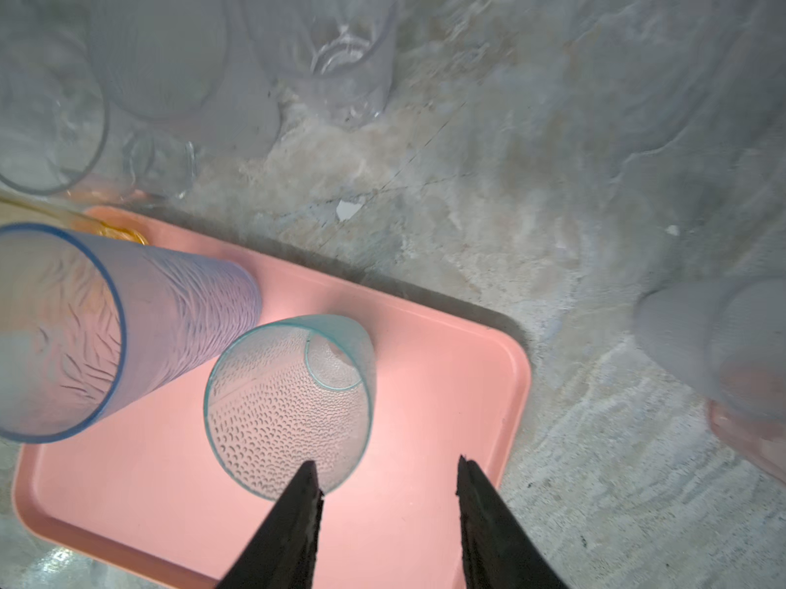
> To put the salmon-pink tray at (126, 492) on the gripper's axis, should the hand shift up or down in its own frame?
It's down.
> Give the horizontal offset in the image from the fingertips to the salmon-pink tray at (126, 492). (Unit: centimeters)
Something like 21.8 cm left.
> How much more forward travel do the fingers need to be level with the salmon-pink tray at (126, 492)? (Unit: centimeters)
Around 11.6 cm forward.
